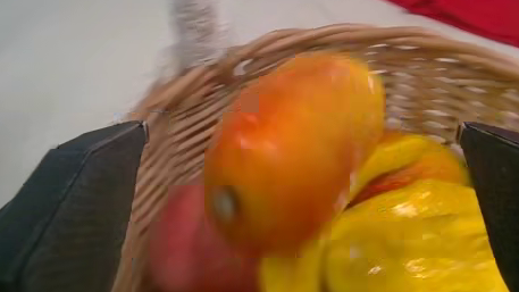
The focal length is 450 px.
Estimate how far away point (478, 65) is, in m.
0.204
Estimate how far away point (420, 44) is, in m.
0.208
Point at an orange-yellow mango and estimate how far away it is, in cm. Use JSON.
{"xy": [294, 146], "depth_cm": 11.3}
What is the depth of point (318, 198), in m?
0.120
